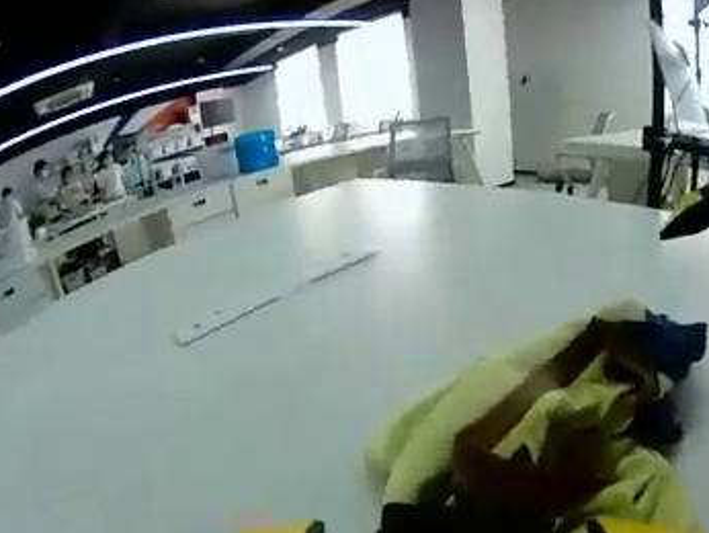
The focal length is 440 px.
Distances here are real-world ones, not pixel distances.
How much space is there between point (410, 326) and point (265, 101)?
731.1 centimetres

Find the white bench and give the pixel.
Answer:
(89, 458)

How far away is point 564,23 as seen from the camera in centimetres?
401.5

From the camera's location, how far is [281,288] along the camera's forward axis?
54.9 cm

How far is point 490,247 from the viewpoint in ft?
1.827

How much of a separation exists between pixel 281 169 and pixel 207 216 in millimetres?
537

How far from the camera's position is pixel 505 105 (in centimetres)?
435.4

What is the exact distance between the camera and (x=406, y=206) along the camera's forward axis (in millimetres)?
874

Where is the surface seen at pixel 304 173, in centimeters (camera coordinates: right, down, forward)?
(-36.8, -65.8, 299.3)

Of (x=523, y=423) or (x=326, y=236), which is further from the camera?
(x=326, y=236)

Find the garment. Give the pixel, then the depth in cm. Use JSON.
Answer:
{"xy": [550, 458], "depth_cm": 16.0}

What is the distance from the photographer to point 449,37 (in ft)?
12.934

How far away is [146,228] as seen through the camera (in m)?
2.574

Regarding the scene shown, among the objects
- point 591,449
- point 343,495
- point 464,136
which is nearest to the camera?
point 591,449

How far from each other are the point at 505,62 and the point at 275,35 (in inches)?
143.25

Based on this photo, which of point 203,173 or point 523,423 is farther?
point 203,173

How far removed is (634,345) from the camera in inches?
8.28

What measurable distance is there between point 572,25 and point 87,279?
6035 millimetres

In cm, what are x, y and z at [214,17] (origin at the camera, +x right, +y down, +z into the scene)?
(-188.5, -310.0, 450.4)
